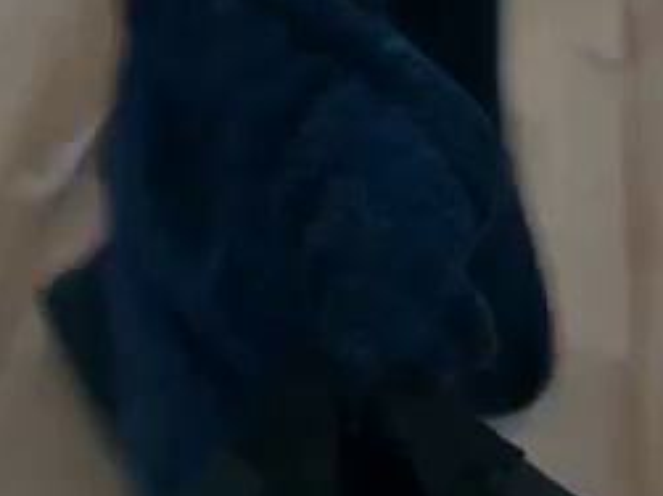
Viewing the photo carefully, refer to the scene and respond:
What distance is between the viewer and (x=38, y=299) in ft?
1.028

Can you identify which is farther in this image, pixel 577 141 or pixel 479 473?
pixel 577 141

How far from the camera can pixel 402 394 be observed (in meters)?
0.090

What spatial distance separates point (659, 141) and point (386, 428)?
412mm

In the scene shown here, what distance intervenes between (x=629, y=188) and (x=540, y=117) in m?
0.057

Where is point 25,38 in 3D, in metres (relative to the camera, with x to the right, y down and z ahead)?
(-0.138, -0.094, 0.376)

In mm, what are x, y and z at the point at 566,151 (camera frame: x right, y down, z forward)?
(116, -48, 432)

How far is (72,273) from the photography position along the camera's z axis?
31.7cm

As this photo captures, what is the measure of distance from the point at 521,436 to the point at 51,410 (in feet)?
0.587

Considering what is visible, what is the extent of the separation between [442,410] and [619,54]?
44.2 cm

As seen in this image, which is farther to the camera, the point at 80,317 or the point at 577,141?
the point at 577,141

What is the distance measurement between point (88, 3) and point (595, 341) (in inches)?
10.90

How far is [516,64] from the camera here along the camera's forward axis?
1.495ft

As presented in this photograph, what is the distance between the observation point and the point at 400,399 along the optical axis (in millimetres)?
89

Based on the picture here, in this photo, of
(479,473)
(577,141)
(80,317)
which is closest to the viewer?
(479,473)

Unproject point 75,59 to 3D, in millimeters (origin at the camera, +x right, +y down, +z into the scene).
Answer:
(-115, -85, 378)

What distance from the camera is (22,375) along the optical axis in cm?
29.7

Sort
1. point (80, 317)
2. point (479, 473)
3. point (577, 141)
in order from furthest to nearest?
1. point (577, 141)
2. point (80, 317)
3. point (479, 473)

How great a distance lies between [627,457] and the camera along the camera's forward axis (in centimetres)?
34.8

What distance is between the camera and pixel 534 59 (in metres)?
0.462

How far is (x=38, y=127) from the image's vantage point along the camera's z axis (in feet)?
1.158

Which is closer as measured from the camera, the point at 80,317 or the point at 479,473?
the point at 479,473

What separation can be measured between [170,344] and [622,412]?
259mm
